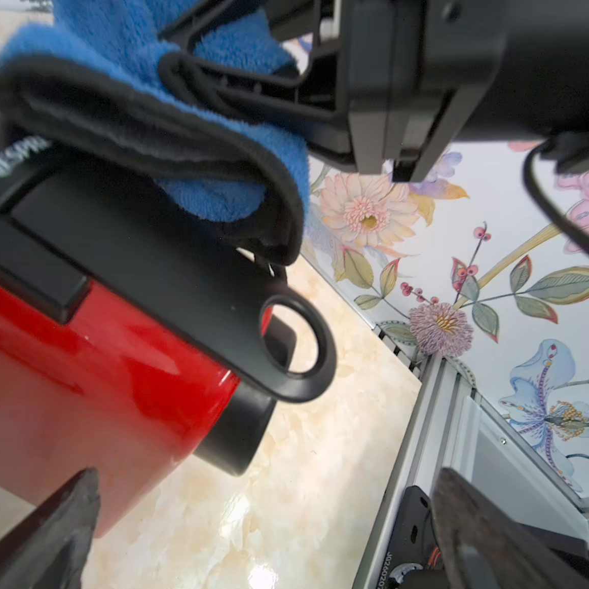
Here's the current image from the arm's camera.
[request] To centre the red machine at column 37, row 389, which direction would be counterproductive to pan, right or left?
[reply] Right
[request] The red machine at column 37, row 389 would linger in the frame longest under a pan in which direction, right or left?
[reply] Left
